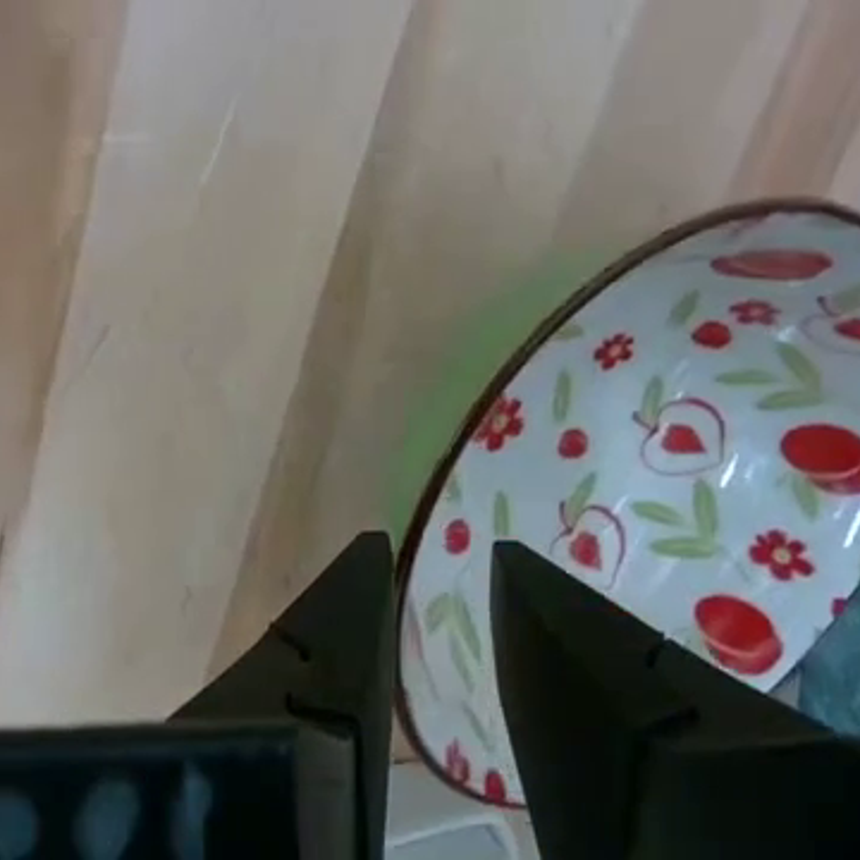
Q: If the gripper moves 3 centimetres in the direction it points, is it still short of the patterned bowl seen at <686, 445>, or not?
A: yes
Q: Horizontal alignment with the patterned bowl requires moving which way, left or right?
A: right
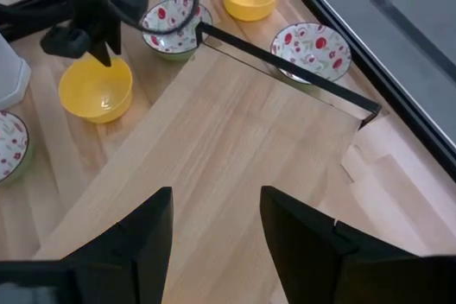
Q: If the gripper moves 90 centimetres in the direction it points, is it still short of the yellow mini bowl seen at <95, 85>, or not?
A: no
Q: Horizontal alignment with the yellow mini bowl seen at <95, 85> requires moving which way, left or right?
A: left
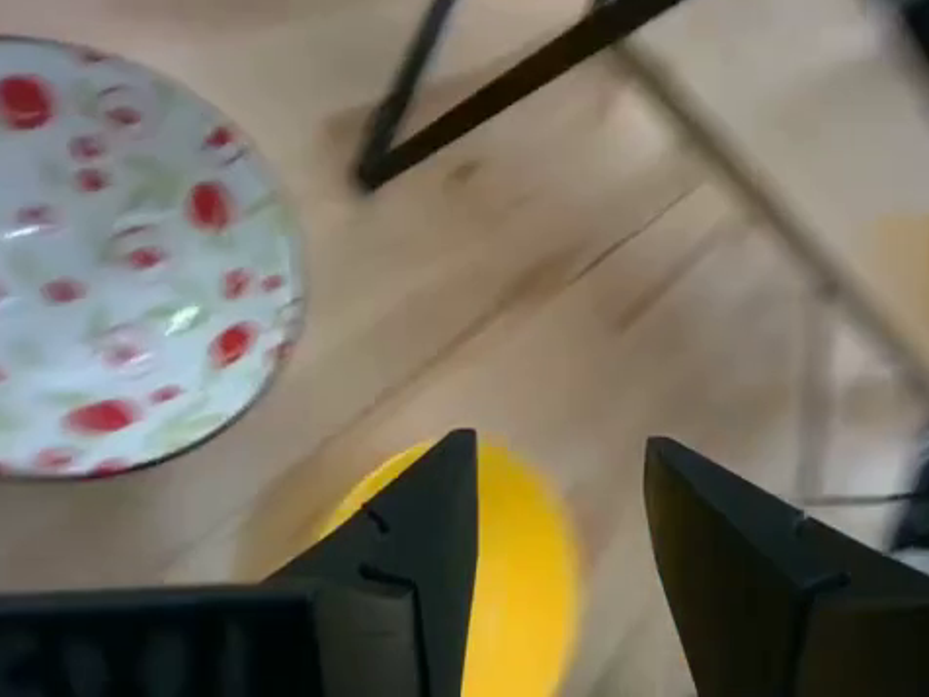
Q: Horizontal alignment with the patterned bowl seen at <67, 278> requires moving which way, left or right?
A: left
